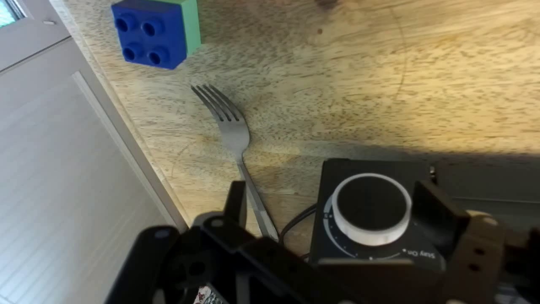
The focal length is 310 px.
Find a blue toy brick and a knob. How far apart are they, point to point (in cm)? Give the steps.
Blue toy brick: at (149, 22), depth ≈ 16.5 cm
Knob: at (372, 202), depth ≈ 17.6 cm
Gap across the image ≈ 15.6 cm
Depth gap = 17.6 - 16.5 = 1.1 cm
Straight-line distance = √(gap across the image² + depth gap²) = √(15.6² + 1.1²) = 15.6 cm
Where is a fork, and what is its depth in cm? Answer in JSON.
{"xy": [228, 115], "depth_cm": 24.9}
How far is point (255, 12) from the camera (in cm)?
19.2
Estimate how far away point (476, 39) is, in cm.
17.1
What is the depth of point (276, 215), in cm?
32.8
